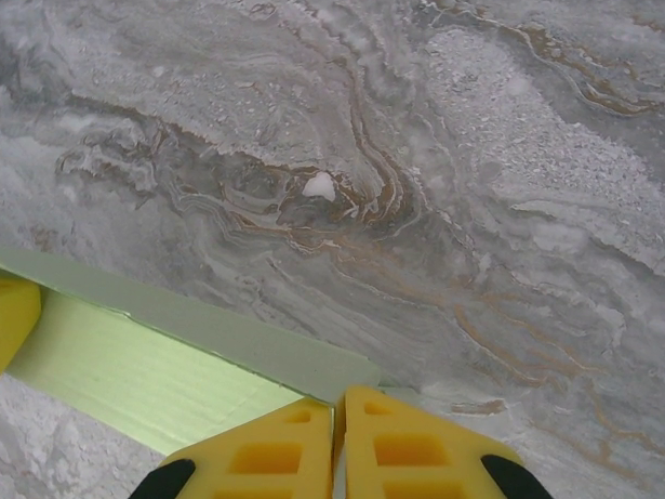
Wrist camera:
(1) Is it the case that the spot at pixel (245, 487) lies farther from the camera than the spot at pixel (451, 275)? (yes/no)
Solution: No
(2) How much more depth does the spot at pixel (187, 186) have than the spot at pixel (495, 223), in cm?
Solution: 6.6 cm
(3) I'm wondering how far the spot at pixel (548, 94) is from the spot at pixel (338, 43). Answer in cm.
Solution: 13.8 cm
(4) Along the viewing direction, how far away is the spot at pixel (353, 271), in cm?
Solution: 23.6 cm
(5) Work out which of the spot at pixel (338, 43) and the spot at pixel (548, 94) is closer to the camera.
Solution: The spot at pixel (548, 94)
